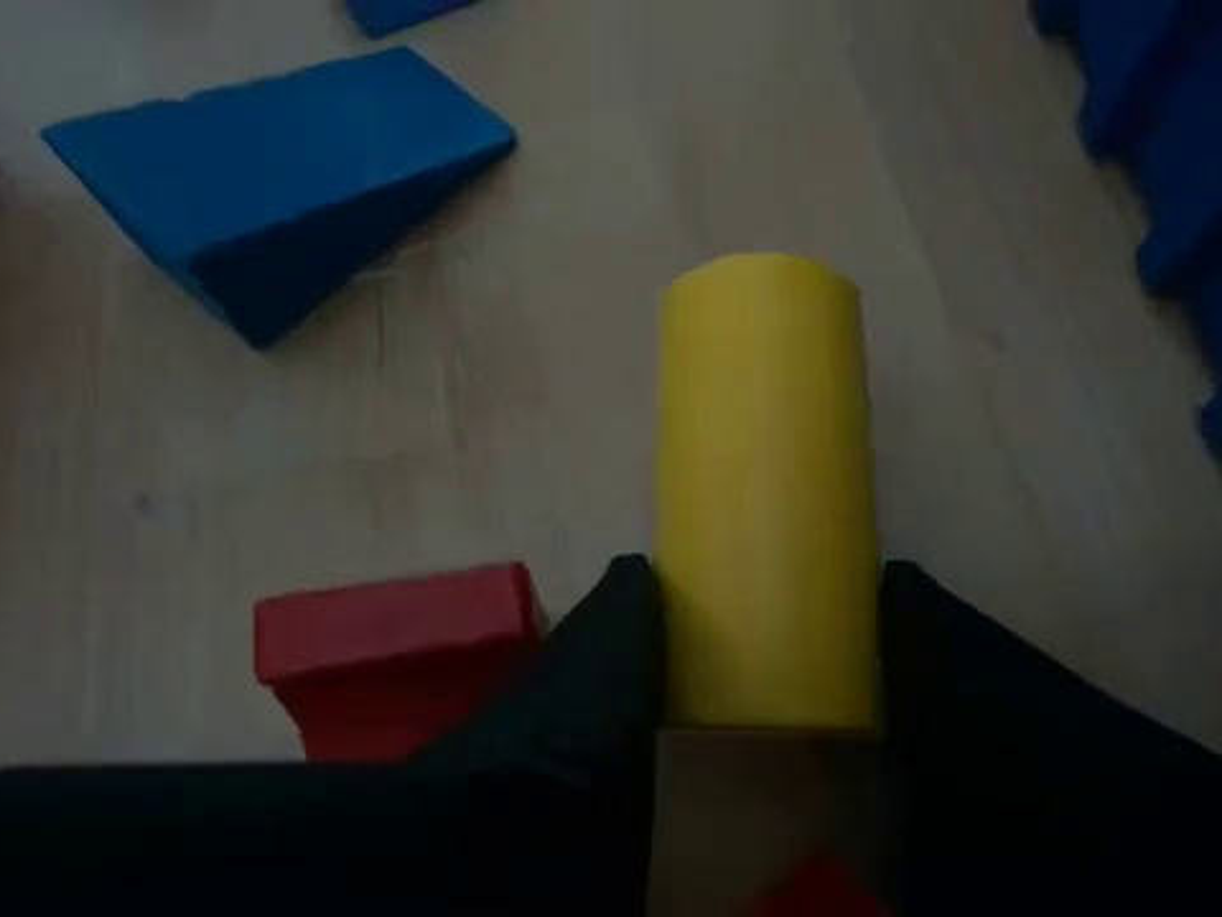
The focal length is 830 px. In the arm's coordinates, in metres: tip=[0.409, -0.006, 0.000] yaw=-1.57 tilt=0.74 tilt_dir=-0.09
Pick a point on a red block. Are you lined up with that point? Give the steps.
Red block: at (393, 638)
Spot straight below the gripper: (756, 601)
Offset right in the picture ≈ -0.042 m
Offset up in the picture ≈ -0.009 m
Picture right, in the arm's axes = (cos(yaw), sin(yaw)) = (cos(-1.57), sin(-1.57)) = (0.001, -1.000)
Picture up, in the arm's axes = (-sin(yaw), cos(yaw)) = (1.000, 0.001)
Move = offset right · picture right + offset up · picture up = -0.042 · (0.001, -1.000) + (-0.009) · (1.000, 0.001) = (-0.009, 0.042) m
Goal = tip + move = (0.409, -0.006) + (-0.009, 0.042) = (0.400, 0.036) m
Distance to move = √((-0.009)² + 0.042²) = 0.043 m
Lined up (within 0.02 m)? 0.043 ≥ 0.02, so no
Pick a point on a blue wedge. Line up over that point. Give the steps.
Blue wedge: at (278, 166)
Spot straight below the gripper: (756, 601)
Offset right in the picture ≈ -0.072 m
Offset up in the picture ≈ 0.063 m
Picture right, in the arm's axes = (cos(yaw), sin(yaw)) = (cos(-1.57), sin(-1.57)) = (0.001, -1.000)
Picture up, in the arm's axes = (-sin(yaw), cos(yaw)) = (1.000, 0.001)
Move = offset right · picture right + offset up · picture up = -0.072 · (0.001, -1.000) + 0.063 · (1.000, 0.001) = (0.063, 0.072) m
Goal = tip + move = (0.409, -0.006) + (0.063, 0.072) = (0.472, 0.066) m
Distance to move = √(0.063² + 0.072²) = 0.096 m
Lined up before moving (within 0.02 m)? 0.096 ≥ 0.02, so no
